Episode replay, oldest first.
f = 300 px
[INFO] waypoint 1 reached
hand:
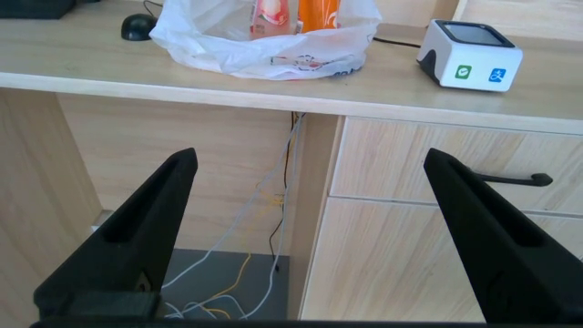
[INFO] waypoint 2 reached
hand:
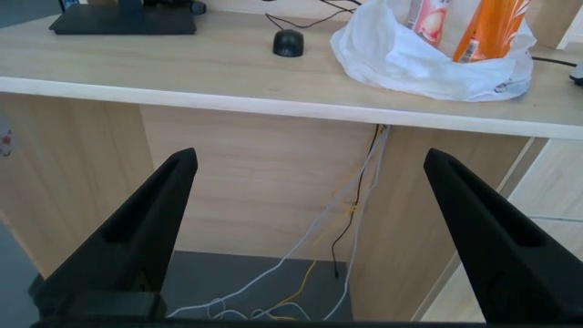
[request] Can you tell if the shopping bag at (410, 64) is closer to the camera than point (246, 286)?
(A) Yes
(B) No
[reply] (A)
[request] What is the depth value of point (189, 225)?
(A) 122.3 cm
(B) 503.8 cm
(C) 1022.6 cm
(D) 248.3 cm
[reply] (A)
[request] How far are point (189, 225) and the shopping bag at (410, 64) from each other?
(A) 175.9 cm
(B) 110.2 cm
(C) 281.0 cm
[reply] (B)
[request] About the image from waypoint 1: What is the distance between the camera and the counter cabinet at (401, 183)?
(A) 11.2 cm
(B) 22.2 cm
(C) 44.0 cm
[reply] (C)
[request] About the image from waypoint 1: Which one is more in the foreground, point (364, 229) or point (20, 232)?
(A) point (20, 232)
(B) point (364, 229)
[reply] (B)
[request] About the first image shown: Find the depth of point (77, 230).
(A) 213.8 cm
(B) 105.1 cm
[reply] (B)
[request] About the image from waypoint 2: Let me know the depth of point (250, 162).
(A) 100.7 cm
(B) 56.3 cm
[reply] (A)
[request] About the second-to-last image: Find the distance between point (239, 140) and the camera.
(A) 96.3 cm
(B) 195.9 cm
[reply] (A)
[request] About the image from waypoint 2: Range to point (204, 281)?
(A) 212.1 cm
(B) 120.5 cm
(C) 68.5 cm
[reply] (B)
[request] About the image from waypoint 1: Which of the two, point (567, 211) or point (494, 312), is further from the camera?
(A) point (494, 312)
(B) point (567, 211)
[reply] (B)
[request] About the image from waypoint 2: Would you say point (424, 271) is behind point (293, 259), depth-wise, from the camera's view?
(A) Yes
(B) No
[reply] (B)
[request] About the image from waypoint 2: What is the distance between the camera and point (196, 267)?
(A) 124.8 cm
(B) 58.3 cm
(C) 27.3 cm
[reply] (A)
